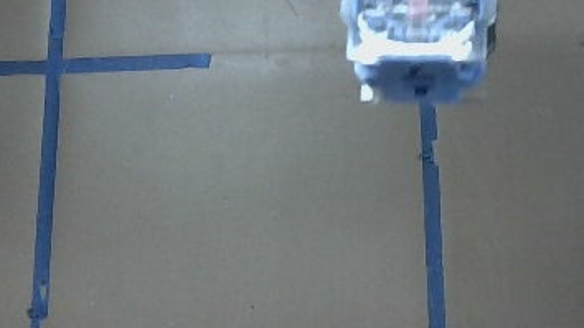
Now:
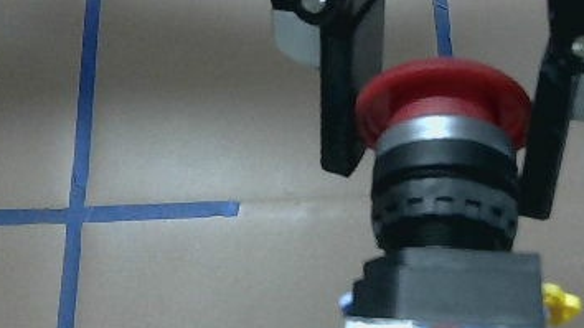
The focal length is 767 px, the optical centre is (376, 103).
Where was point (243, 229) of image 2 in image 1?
[215, 80]
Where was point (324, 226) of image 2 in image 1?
[293, 77]
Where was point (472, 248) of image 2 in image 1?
moved
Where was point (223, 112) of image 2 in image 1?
out of view
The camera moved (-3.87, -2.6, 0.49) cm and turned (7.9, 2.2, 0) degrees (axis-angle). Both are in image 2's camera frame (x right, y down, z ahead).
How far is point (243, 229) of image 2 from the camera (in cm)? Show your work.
In image 1: (215, 80)
Lens distortion: small
Without the rotation = (215, 80) rotated by (-7.9, -2.2, 0) degrees = (183, 186)
Parallax in x = 183 - 243 = -60 px
Pixels from centre = 183 - 376 = -193 px
Depth = (focal length · move right - pixels from centre · move ahead) / parallax = (767 · (-3.87) - (-193) · 0.49) / (-60) = (-2968.29 - (-94.57)) / (-60) = -2873.72 / (-60) = 47.9 cm
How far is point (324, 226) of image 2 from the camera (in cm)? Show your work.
In image 1: (293, 77)
Lens distortion: small
Without the rotation = (293, 77) rotated by (-7.9, -2.2, 0) degrees = (263, 183)
Parallax in x = 263 - 324 = -61 px
Pixels from centre = 263 - 376 = -113 px
Depth = (focal length · move right - pixels from centre · move ahead) / parallax = (767 · (-3.87) - (-113) · 0.49) / (-61) = (-2968.29 - (-55.37)) / (-61) = -2912.92 / (-61) = 47.8 cm
